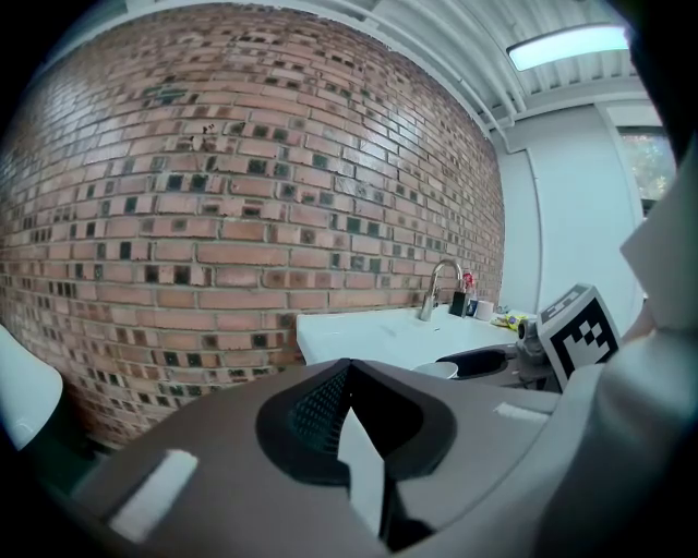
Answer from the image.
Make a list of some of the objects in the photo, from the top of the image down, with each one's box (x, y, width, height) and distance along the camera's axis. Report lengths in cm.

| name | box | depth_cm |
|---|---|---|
| silver faucet | [419, 259, 43, 63] | 63.3 |
| white cup | [476, 301, 18, 21] | 70.6 |

